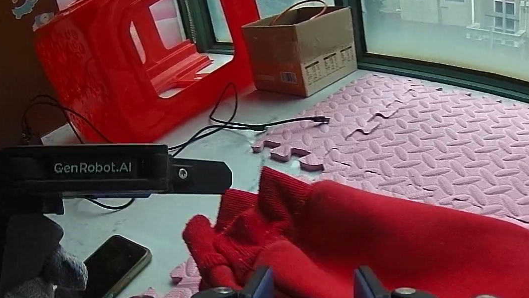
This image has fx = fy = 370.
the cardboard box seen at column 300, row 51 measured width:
0.217 meters
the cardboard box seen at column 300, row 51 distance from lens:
0.633 meters
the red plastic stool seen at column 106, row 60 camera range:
0.499 meters
